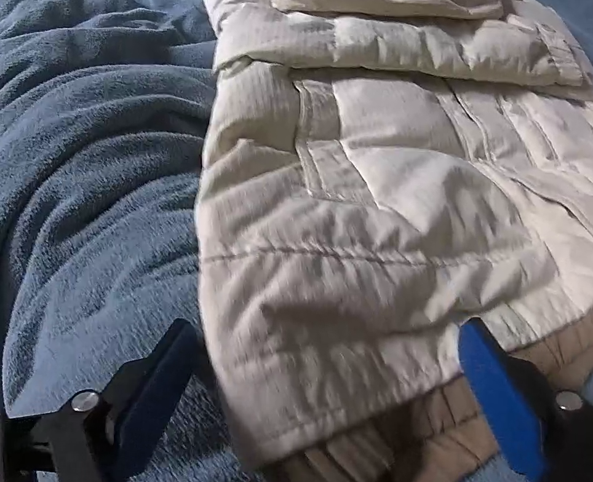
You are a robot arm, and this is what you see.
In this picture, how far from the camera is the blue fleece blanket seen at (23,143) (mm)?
Around 176 mm.

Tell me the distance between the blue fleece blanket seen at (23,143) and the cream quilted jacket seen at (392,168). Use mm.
That's roughly 221 mm.

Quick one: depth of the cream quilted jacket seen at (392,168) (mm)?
209 mm or so.

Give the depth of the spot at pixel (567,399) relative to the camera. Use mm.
Roughly 65 mm from the viewpoint.

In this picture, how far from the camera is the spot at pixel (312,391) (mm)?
108 mm.

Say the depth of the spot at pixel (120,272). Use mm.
About 147 mm.

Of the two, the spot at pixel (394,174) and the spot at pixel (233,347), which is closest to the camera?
That would be the spot at pixel (233,347).

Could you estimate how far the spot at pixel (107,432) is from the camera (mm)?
Looks like 67 mm.

